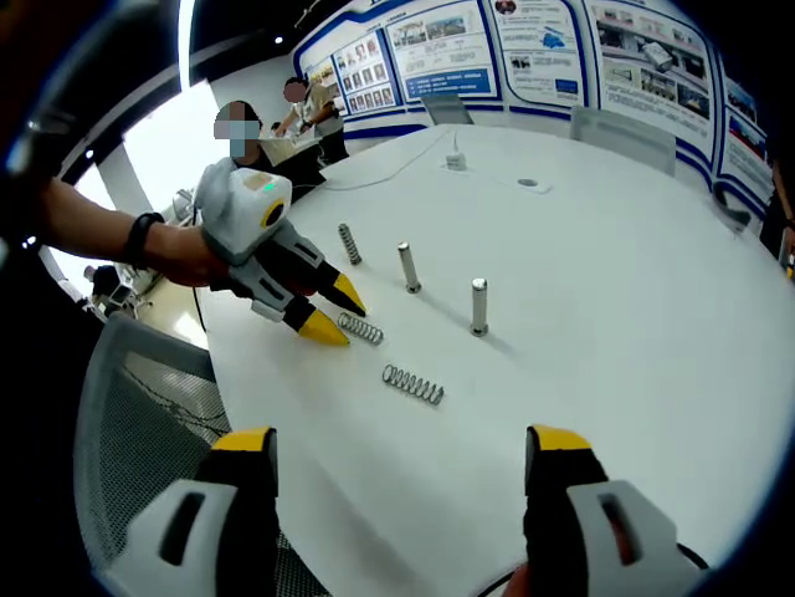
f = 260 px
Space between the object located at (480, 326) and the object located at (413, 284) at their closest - 7.6 cm
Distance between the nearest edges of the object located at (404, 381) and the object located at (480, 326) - 6.1 cm
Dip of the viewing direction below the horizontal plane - 44 deg
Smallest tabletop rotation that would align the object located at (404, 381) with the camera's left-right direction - 34 deg
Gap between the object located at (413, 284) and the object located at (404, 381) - 9.4 cm
